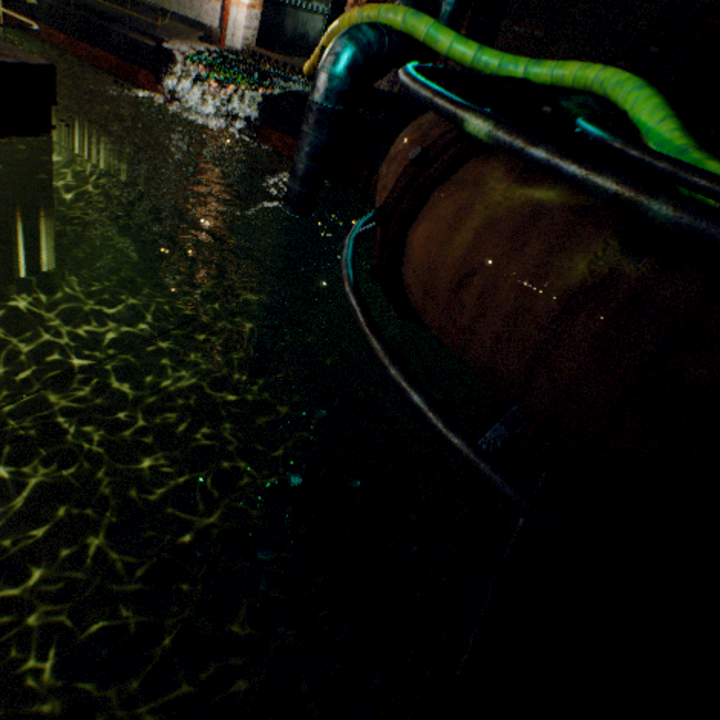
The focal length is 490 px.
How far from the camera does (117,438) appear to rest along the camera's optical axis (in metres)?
8.84

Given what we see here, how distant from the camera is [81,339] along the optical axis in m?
10.00

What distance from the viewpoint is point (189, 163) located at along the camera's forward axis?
44.2 ft

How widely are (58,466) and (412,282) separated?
7.97m

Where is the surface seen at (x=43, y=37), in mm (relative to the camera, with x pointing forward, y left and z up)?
(14102, 10247, 10475)

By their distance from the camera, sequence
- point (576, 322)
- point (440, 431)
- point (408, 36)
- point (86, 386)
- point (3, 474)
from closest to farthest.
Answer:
point (576, 322) → point (440, 431) → point (3, 474) → point (408, 36) → point (86, 386)

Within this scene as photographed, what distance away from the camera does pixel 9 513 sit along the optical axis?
718 cm

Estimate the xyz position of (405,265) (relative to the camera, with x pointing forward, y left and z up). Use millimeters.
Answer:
(2316, -204, 455)

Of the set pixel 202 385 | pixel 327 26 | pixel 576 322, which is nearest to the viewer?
pixel 576 322

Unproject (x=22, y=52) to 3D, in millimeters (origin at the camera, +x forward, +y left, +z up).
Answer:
(8033, 6246, 5695)

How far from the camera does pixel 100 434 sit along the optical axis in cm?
877

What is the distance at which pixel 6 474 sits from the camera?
7532mm

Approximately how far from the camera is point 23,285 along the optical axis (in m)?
9.67

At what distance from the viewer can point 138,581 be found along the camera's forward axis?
7.03m

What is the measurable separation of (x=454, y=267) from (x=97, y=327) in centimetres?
1049

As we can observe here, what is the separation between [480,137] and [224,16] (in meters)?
15.2

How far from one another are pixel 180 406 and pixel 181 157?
25.8ft

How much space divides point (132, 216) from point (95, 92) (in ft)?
13.6

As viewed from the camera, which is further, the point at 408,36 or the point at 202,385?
the point at 202,385

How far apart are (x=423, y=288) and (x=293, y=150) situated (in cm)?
1088

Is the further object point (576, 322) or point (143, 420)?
point (143, 420)

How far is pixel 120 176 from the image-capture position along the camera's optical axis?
15.0 m

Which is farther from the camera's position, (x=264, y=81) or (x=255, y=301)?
(x=264, y=81)
